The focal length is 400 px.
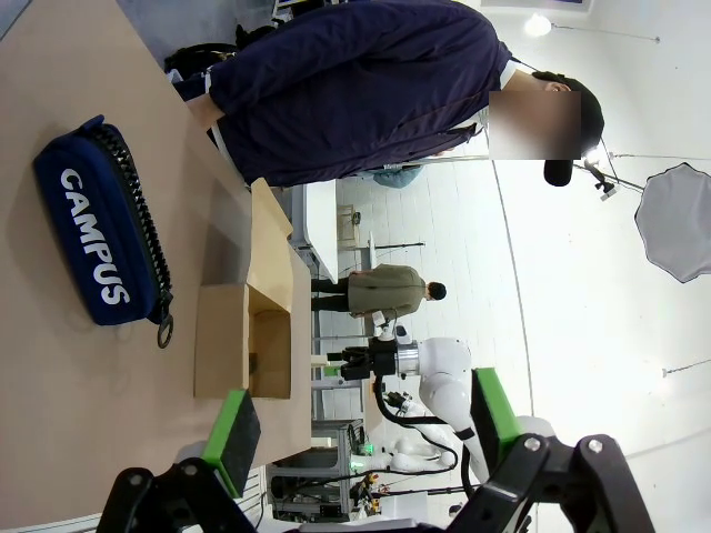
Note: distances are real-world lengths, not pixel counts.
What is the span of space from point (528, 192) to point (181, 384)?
15.306 feet

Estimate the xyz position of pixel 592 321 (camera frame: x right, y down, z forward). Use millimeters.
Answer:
(2633, 544, 3924)

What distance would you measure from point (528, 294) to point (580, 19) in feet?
13.705

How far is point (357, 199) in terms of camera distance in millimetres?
4806

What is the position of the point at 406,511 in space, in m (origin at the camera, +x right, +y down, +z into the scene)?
(0.351, 1.678, 2.469)

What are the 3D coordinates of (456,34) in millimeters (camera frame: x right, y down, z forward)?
(198, -471, 684)

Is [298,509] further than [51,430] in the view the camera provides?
Yes

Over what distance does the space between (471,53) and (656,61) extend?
5.117 meters

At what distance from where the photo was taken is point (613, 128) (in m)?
3.956

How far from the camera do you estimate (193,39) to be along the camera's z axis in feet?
6.514

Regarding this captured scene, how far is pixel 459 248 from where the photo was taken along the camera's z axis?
14.468 ft

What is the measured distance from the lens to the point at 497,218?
4425 mm

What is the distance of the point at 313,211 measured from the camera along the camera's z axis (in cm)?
147.1

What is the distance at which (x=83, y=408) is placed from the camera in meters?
0.337

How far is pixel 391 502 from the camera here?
2.585 meters

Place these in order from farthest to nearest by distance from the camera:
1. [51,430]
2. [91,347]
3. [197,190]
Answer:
[197,190], [91,347], [51,430]

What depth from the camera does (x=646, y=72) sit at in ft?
12.377

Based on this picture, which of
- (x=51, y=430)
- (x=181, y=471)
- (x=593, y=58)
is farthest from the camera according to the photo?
(x=593, y=58)

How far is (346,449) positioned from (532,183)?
12.255ft

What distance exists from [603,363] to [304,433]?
13.003ft

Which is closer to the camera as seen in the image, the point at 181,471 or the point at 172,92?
the point at 181,471

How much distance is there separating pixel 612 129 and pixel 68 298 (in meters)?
5.270

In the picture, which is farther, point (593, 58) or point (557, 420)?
point (593, 58)
